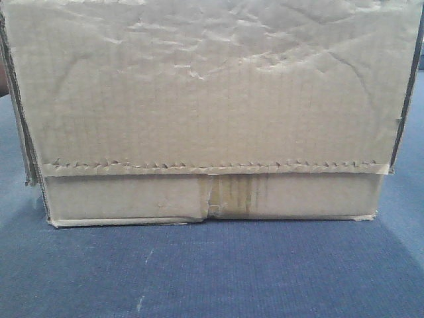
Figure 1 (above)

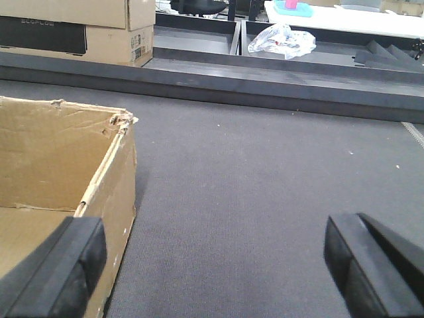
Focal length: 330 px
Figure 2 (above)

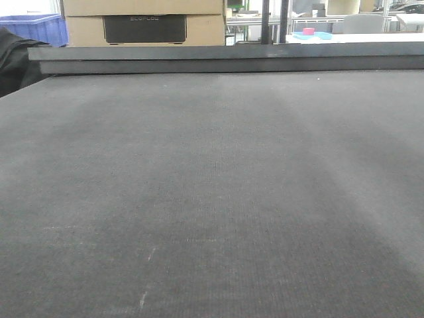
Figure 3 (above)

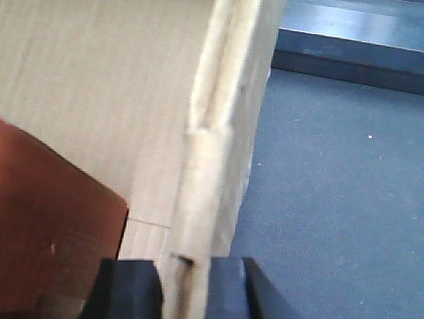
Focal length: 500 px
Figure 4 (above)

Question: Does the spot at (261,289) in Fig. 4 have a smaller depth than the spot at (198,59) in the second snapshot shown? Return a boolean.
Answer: true

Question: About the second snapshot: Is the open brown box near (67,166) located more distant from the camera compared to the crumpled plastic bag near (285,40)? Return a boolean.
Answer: false

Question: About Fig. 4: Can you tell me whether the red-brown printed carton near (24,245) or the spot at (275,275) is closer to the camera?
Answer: the red-brown printed carton near (24,245)

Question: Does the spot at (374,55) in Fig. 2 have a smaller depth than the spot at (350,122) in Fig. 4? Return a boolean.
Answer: false

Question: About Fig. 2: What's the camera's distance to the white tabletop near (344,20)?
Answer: 213 cm

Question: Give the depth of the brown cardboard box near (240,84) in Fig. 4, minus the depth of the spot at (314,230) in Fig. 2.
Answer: -43 cm

